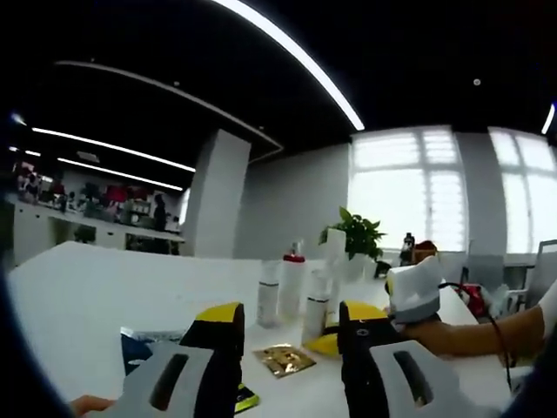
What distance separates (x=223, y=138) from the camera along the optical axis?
2.925m

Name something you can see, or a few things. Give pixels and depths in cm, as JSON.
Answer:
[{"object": "gold sachet", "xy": [283, 359], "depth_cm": 18.9}, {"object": "potted plant", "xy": [357, 233], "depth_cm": 94.3}]

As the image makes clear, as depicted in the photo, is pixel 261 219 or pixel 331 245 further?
pixel 261 219

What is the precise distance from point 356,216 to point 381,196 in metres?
1.562

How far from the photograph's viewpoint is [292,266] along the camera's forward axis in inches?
14.40

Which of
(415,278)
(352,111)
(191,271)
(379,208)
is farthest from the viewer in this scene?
(379,208)

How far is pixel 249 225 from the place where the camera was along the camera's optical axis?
12.588 feet

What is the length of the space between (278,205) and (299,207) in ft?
1.566

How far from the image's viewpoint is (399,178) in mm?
2172

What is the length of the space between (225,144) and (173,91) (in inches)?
55.89

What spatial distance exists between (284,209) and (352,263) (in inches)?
98.55

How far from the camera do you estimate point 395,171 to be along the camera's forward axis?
2216mm

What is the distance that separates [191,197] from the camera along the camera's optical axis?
298.9 cm

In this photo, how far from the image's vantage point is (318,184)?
2.983 metres

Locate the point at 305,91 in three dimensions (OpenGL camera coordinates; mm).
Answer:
(250, 1730, -2084)

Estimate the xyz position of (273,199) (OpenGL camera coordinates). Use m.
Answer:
(-0.250, 0.359, -3.534)

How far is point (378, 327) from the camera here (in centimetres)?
7.0

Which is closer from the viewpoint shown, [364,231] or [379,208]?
[364,231]
